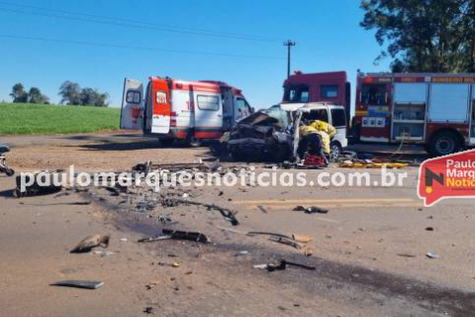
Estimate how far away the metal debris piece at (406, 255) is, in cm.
539.1
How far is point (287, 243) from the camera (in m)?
5.793
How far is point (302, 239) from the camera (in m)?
5.971
